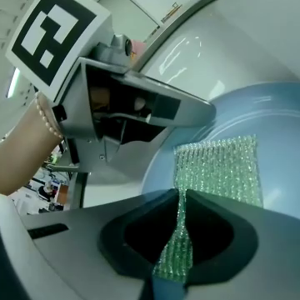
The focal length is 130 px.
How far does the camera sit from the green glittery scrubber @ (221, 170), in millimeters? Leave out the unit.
108
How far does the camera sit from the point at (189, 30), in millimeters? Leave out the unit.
136
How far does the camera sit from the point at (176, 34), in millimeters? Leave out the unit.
147
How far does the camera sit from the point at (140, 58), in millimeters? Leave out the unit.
176
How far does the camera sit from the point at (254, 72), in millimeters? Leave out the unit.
87
